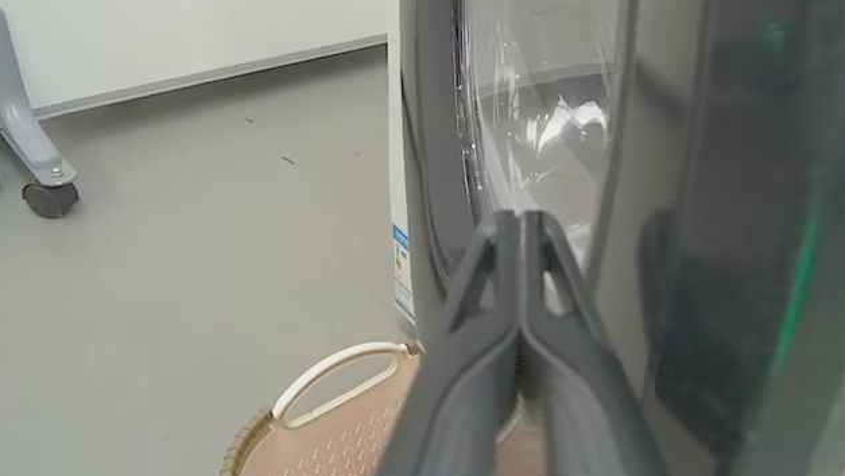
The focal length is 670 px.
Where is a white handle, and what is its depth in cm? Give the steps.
Position in the image: (376, 348)
Edges: (272, 415), (400, 343)
Size in the image = sqrt((400 - 272)**2 + (415 - 343)**2) = 147 px
Physical size ~ 10.2 cm
Distance = focal length * physical size / size in the image = 670 * 10.2 / 147 = 46.5 cm
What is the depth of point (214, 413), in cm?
60.4
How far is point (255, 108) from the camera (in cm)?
115.0
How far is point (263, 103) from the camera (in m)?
1.17
